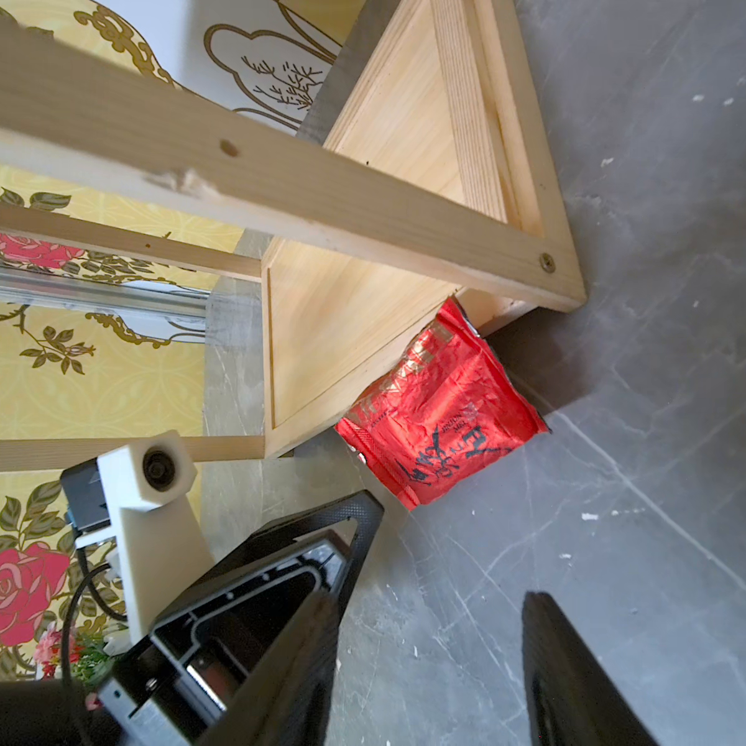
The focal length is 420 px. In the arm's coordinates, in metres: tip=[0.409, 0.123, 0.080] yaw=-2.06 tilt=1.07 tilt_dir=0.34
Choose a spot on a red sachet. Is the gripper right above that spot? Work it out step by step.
Red sachet: at (443, 415)
Spot straight below the gripper: (611, 563)
Gap right in the image: about -0.044 m
Gap up in the image: about 0.047 m
Image right, in the arm's axes = (cos(yaw), sin(yaw)) = (cos(-2.06), sin(-2.06)) = (-0.470, -0.883)
Image up, in the arm's axes = (-sin(yaw), cos(yaw)) = (0.883, -0.470)
Move = gap right * image right + gap up * image up = -0.044 * (-0.470, -0.883) + 0.047 * (0.883, -0.470) = (0.062, 0.017) m
Target = tip + move = (0.409, 0.123) + (0.062, 0.017) = (0.471, 0.140) m
Length of the move = sqrt(0.062^2 + 0.017^2) = 0.064 m
Lined up (within 0.02 m)? 0.064 >= 0.02, so no
